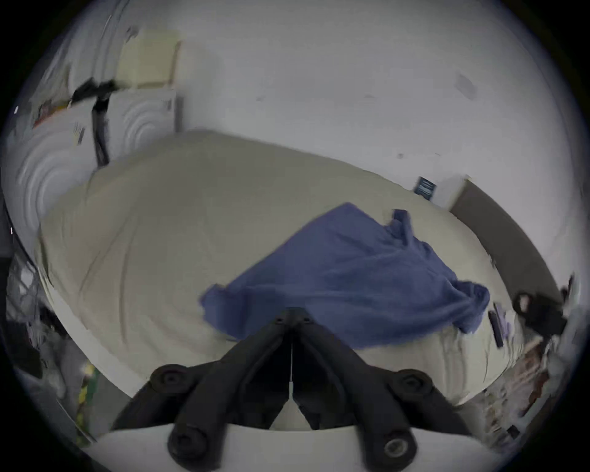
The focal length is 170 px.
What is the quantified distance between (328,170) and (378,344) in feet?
2.35

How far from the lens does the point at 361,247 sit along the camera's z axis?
14.01 inches

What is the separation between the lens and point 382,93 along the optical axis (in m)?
0.72

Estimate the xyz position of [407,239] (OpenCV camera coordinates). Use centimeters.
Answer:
(29.8, 0.7, 40.1)

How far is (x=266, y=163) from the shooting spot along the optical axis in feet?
2.10

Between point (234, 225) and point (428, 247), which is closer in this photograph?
point (234, 225)

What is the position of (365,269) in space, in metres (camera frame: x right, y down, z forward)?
(0.133, 0.062, 0.312)

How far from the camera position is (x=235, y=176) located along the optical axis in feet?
1.58

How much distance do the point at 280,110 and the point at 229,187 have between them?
2.650ft

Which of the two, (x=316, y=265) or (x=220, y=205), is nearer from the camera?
(x=316, y=265)

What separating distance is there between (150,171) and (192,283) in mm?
469

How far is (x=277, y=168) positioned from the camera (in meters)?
0.61

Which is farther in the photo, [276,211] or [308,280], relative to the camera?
[276,211]

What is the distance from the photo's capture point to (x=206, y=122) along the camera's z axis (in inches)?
38.13

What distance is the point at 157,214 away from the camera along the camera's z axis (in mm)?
294

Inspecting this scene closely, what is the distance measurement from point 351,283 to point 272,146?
89.1 cm

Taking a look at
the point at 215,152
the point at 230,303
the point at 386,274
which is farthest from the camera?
the point at 215,152

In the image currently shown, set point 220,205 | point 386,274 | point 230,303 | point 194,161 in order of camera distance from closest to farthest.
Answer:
point 230,303
point 386,274
point 220,205
point 194,161

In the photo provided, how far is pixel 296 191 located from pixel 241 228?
232mm

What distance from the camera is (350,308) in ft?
0.77

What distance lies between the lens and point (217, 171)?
0.49m

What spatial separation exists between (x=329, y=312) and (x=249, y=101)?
3.979 ft

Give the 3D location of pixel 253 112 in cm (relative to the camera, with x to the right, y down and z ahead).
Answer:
(-26.8, -80.0, 91.2)
